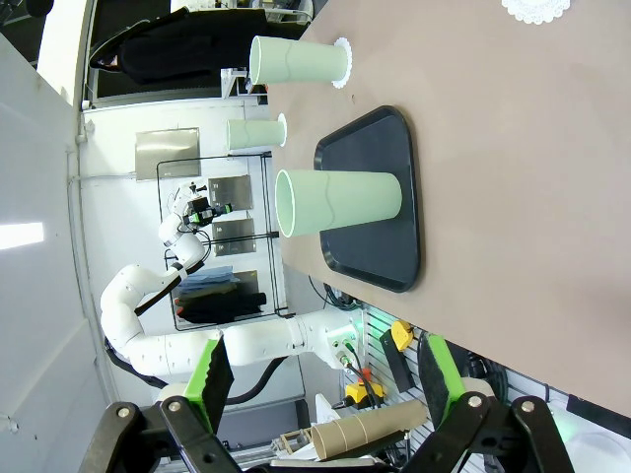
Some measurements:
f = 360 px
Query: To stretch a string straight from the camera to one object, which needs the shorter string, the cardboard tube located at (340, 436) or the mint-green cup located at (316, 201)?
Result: the mint-green cup
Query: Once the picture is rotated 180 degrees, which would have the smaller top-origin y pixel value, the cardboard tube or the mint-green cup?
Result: the cardboard tube
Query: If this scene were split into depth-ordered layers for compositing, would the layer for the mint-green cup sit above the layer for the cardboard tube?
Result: yes
